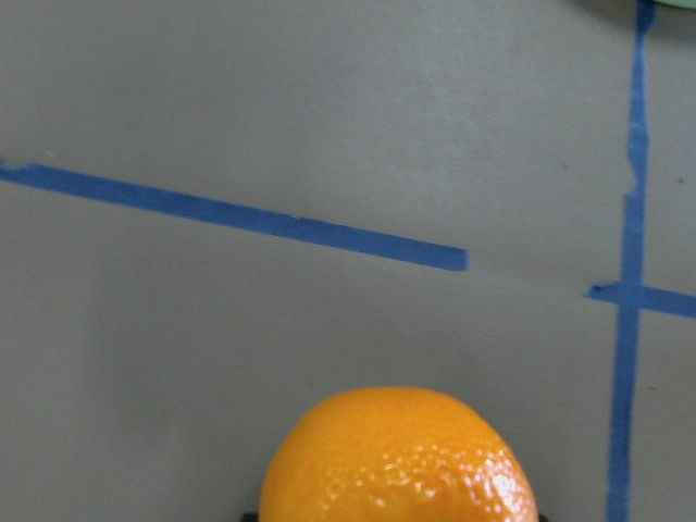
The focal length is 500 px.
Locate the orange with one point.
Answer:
(397, 458)

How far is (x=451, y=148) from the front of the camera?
0.711ft

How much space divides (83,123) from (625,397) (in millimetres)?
247

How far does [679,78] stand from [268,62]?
19.1 cm

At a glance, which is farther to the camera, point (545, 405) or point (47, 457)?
point (545, 405)

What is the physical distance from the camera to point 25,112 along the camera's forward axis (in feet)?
0.661

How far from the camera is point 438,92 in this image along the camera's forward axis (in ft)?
0.726

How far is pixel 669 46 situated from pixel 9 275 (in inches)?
11.99

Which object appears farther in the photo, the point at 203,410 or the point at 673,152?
the point at 673,152

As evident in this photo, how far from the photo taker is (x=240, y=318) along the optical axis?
0.195 meters

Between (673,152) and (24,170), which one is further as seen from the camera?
(673,152)

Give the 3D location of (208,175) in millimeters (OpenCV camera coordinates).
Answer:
(-57, -34, 204)

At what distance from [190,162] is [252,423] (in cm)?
10.6

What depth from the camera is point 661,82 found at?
233mm

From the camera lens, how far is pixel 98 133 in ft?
0.667

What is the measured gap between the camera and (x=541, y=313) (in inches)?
8.17

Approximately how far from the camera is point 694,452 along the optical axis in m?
0.204

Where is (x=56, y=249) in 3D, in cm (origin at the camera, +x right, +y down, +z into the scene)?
(-11.3, -0.4, 19.3)
